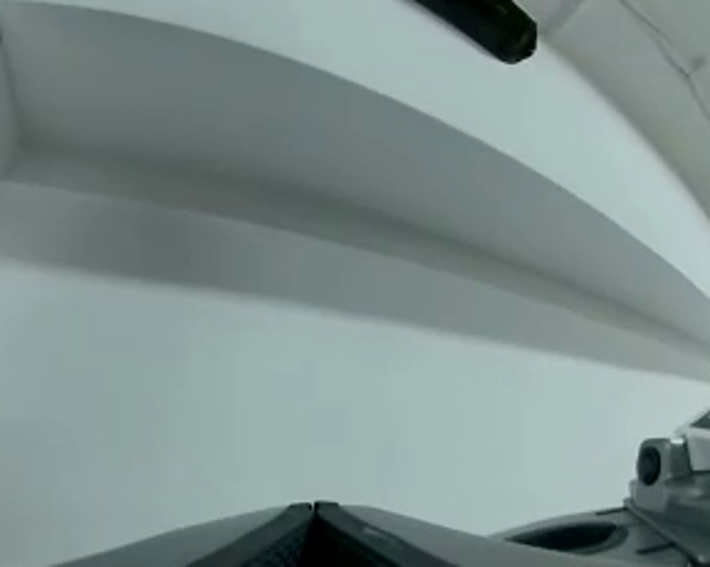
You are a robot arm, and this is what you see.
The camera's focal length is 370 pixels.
The 3D distance between the spot at [191, 422] and the spot at [189, 43] comes to 304 millimetres.
Of the spot at [545, 63] and the spot at [191, 422], the lower depth value goes to the spot at [191, 422].
Subtracting the depth of the spot at [317, 80] from that of the spot at [505, 444] gives 101 millimetres.
Measured in 3D, the distance from the spot at [253, 65] to the spot at [505, 444] is 471 millimetres.
distance from the spot at [317, 80] to the spot at [545, 63] is roughly 1130 millimetres
Judging by eye, the spot at [189, 43] is 261 millimetres from the camera.
From the viewpoint of this photo, the spot at [253, 65] is 289 millimetres away.
